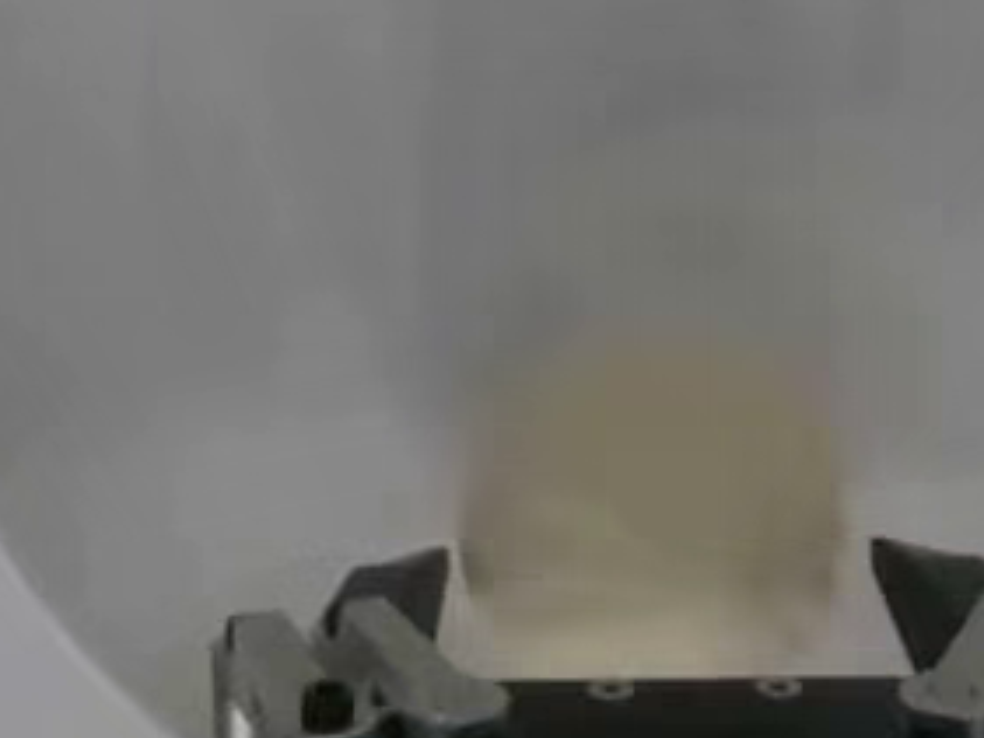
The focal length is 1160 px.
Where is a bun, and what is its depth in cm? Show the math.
Position in the image: (649, 466)
Edges: (463, 505), (845, 505)
Size in the image = 845 - 463 = 382 px
Actual size ≈ 8.4 cm
Distance = focal length · actual size / size in the image = 1160 · 8.4 / 382 = 25.5 cm
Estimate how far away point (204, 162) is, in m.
0.224
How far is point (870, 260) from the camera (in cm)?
25.6
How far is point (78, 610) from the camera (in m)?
0.217
